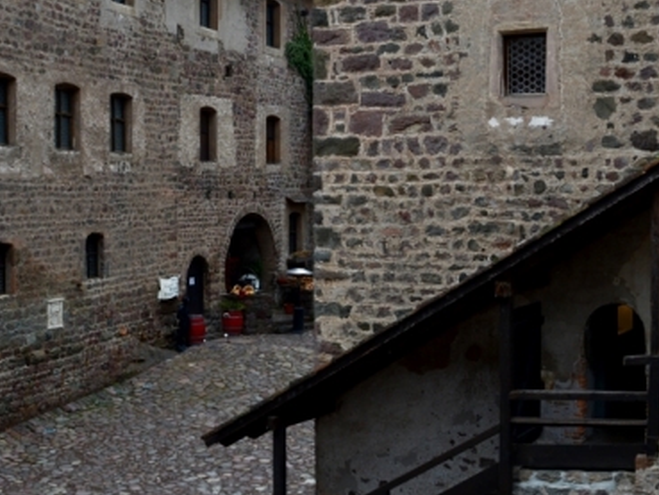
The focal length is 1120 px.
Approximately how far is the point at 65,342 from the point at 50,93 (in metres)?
4.53

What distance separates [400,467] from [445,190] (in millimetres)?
2753

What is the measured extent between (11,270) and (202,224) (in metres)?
6.75

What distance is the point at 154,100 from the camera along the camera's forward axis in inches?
916

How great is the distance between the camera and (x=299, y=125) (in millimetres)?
29479

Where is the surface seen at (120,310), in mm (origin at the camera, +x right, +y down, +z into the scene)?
(-4168, 1238, 22536)

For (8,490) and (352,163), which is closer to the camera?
(352,163)

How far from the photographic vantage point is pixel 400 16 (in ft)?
36.8

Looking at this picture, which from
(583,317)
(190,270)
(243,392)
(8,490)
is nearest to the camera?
(583,317)

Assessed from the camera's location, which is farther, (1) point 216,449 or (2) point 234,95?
(2) point 234,95

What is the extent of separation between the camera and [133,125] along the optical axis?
2261 centimetres

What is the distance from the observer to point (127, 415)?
2014 centimetres

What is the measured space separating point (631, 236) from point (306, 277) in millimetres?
19290

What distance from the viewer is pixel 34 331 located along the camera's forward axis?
19.9 m

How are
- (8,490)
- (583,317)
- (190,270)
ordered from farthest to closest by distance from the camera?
1. (190,270)
2. (8,490)
3. (583,317)

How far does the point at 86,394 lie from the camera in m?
21.4

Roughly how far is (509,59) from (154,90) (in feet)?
44.4

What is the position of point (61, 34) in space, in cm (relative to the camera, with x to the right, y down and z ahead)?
(-484, -385, 2019)

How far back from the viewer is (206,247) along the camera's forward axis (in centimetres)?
2574

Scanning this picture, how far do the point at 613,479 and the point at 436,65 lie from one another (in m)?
4.43

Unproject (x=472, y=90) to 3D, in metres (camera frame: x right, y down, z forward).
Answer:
(1.41, -1.55, 10.91)

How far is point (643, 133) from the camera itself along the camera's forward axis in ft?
33.5
